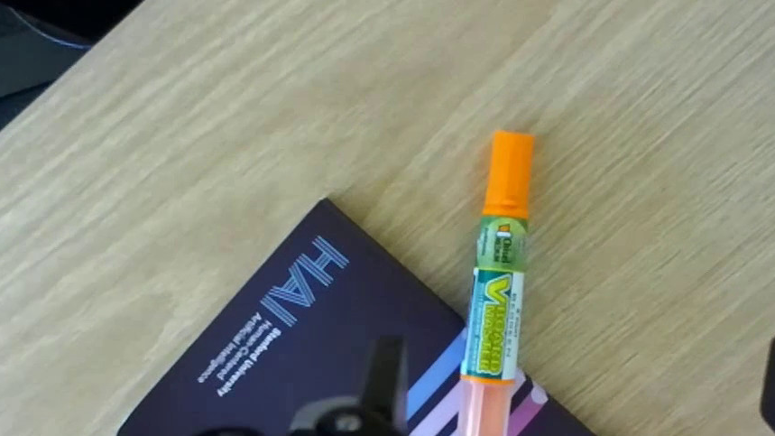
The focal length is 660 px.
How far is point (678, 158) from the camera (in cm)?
28.6
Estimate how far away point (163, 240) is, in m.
0.271
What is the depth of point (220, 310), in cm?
27.8
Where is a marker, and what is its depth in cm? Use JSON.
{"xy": [500, 255], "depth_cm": 26.0}
